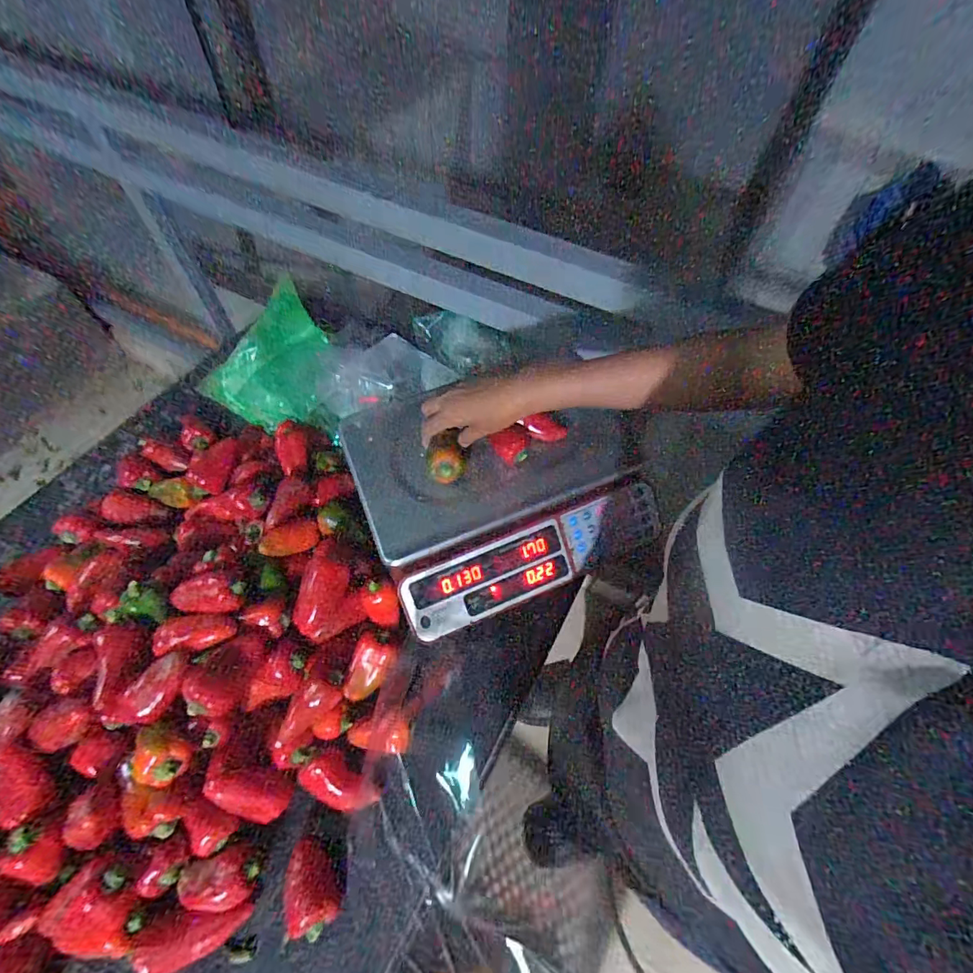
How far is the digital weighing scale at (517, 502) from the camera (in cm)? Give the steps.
Opposite edges: (370, 535), (637, 444)
Real span ≈ 37.0 cm
Apparent span = sqrt((637 - 370)^2 + (535 - 444)^2) = 282 px
Focal length ≈ 470 px
Distance = focal length * real span / apparent span = 470 * 37.0 / 282 = 61.7 cm
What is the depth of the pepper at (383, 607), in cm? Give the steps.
Opposite edges: (385, 580), (385, 628)
Real span ≈ 5.7 cm
Apparent span = 628 - 580 = 48 px
Distance = focal length * real span / apparent span = 470 * 5.7 / 48 = 55.8 cm
